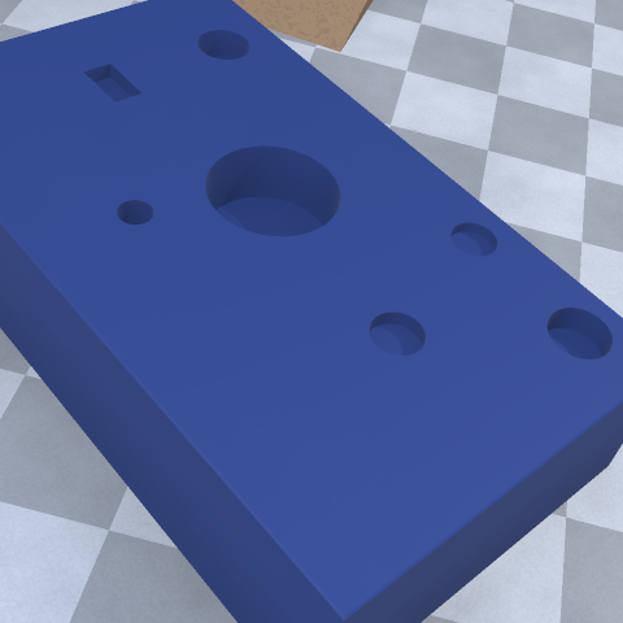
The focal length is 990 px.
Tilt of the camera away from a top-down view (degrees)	43
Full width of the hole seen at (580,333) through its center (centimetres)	1.7
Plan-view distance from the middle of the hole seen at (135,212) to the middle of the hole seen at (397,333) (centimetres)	7.3
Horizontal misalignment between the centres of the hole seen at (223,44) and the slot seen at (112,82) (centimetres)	4.0
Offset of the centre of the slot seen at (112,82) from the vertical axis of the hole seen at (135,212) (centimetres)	5.4
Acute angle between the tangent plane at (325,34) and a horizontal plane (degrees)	11
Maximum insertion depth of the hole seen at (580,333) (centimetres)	0.8
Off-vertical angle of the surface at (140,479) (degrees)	0
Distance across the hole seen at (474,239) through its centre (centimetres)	1.3
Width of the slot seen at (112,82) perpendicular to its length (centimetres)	0.9
